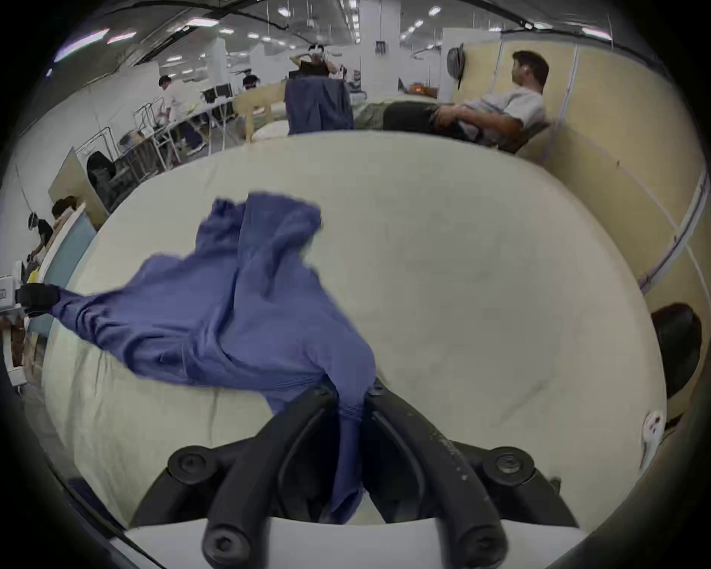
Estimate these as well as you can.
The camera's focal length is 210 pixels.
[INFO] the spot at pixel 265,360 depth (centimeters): 14.4
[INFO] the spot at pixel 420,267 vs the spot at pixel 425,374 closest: spot at pixel 425,374
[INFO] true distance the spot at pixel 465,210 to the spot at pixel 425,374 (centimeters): 29.9
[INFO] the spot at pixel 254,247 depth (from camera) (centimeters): 21.4
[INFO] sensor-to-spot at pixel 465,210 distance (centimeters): 33.9
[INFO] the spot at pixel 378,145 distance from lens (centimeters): 53.3
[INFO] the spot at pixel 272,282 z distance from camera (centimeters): 19.5
